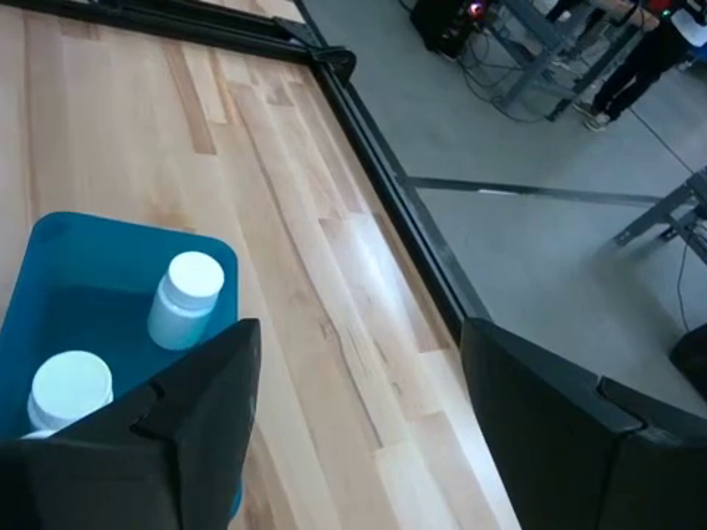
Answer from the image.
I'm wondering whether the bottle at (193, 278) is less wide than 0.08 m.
Yes.
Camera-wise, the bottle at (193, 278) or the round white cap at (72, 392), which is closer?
The round white cap.
